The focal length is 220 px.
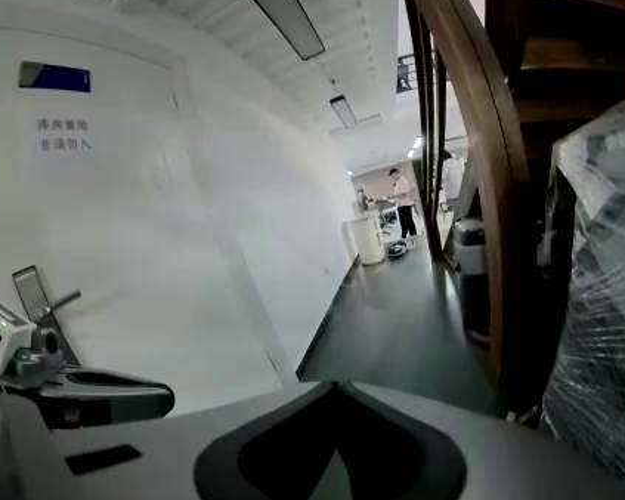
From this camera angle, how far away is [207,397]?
76.1 centimetres

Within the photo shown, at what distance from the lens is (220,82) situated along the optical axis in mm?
1375

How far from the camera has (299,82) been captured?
2403 millimetres

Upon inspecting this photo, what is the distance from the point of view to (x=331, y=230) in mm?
2945

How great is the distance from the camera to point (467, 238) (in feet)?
3.341

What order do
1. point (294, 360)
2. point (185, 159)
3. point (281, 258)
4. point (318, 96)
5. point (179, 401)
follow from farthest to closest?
1. point (318, 96)
2. point (281, 258)
3. point (294, 360)
4. point (185, 159)
5. point (179, 401)

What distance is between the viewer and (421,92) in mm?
1316

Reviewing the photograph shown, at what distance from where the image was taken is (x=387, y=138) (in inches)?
215.51

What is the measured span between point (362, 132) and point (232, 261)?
182.38 inches

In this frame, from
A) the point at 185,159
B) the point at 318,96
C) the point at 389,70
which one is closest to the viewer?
the point at 185,159

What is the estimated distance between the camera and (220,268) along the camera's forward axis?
1.062m

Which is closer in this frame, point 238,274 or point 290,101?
point 238,274

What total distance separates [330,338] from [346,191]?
3.445 metres

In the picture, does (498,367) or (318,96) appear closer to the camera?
(498,367)

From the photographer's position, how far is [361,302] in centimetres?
227.5

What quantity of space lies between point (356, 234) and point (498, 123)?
2.854 m

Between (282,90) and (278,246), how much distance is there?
6.947ft

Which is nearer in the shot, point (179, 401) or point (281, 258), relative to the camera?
point (179, 401)

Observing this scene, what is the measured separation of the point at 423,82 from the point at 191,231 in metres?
1.641

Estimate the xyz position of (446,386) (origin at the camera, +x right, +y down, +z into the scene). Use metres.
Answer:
(0.675, 0.686, 0.884)

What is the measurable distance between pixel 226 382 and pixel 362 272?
8.713 ft

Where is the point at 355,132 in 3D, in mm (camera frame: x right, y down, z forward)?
(870, -2541, 4535)

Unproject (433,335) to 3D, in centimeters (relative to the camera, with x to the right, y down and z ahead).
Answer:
(82.6, 57.4, 132.5)
